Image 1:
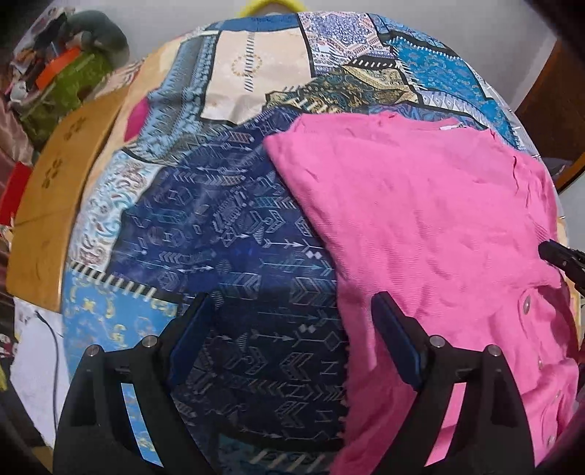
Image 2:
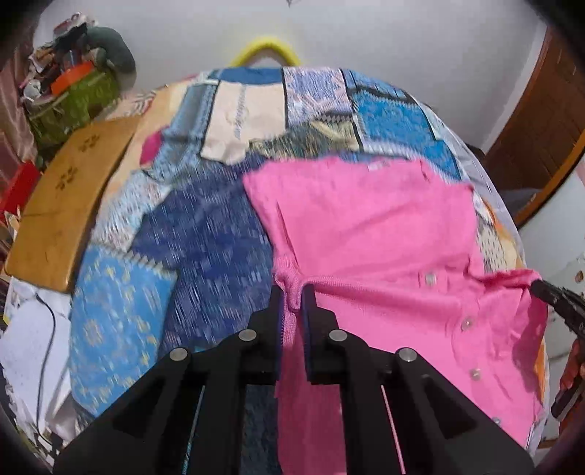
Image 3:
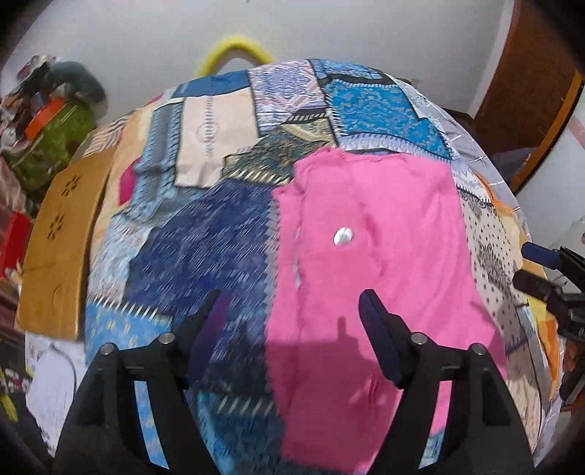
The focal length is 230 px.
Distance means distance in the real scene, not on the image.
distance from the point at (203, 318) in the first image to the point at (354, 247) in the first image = 8.3 cm
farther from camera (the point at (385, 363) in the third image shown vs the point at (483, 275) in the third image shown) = the point at (483, 275) in the third image shown
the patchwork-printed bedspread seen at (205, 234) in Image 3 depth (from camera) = 26.1 cm
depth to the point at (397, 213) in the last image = 22.2 cm
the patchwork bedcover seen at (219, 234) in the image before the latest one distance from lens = 22.6 cm
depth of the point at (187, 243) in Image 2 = 24.6 cm
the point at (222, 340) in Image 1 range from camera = 10.9 cm
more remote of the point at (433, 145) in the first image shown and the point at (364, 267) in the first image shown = the point at (433, 145) in the first image shown
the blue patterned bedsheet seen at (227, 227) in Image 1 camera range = 14.5 cm
